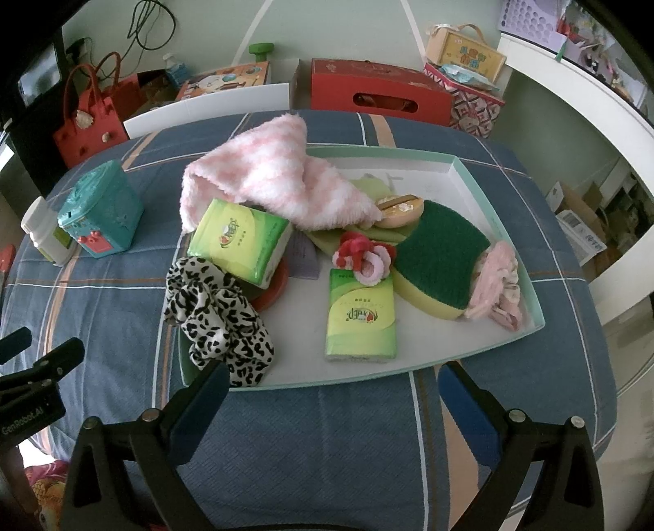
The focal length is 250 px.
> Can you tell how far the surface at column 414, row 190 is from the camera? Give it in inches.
10.4 inches
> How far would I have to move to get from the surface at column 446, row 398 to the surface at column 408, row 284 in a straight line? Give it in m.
0.103 meters
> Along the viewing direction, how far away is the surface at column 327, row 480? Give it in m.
0.136 meters
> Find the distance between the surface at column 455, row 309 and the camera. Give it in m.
0.175 meters
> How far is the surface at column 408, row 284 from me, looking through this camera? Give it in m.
0.182 meters
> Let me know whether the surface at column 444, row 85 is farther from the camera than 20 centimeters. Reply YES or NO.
YES
